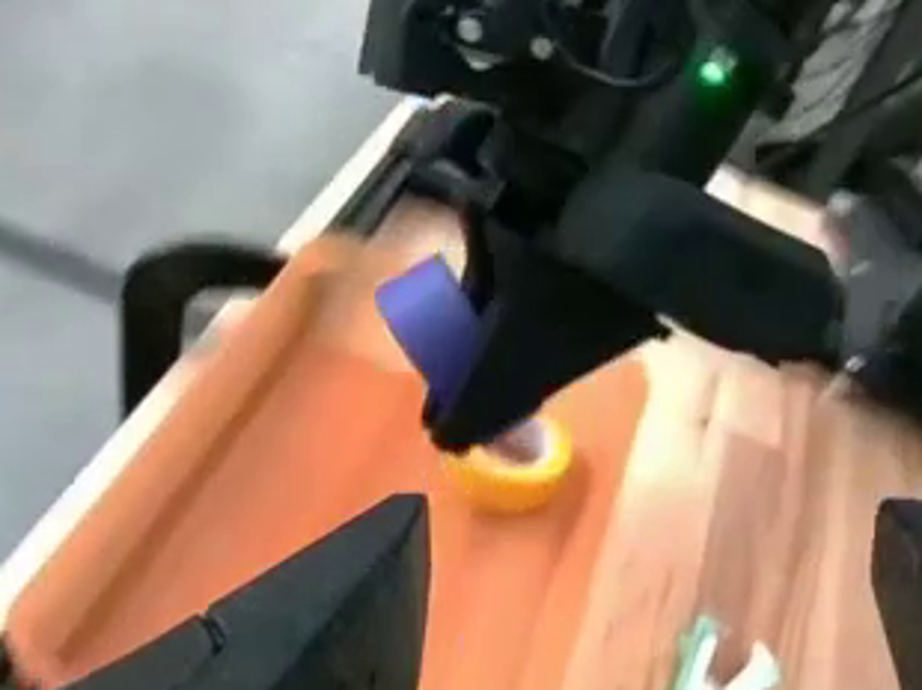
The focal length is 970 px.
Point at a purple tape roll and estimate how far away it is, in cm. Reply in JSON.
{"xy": [429, 313], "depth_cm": 29.8}
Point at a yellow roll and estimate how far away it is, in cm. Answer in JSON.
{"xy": [510, 474], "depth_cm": 47.6}
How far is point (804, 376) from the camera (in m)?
0.636
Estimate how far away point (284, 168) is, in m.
1.961
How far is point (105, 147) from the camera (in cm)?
184.2
